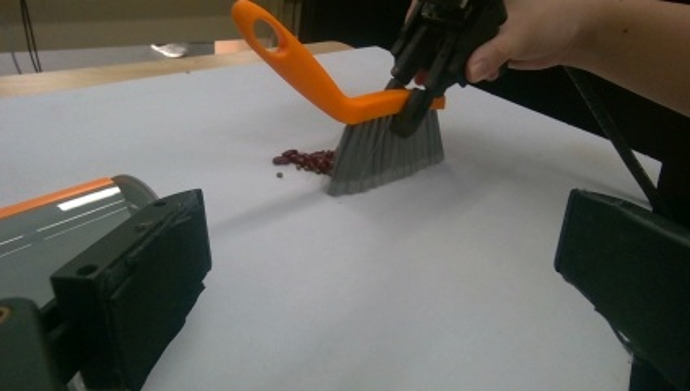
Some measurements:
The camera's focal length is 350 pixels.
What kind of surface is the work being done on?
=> It is being done on a flat, pale white or light grey tabletop.
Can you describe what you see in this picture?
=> A black gripper, with a person's hand beside it, holds an orange brush with grey bristles near a small pile of dark red bean-like pieces, while my own gripper's dark fingers show at the edges.
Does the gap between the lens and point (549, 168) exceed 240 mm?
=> yes
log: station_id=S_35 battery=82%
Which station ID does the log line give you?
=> The log line gives the station ID as S_35.
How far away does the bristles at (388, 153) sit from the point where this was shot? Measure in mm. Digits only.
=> 309
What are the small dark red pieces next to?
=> They are on the pale surface right next to the brush's bristles.
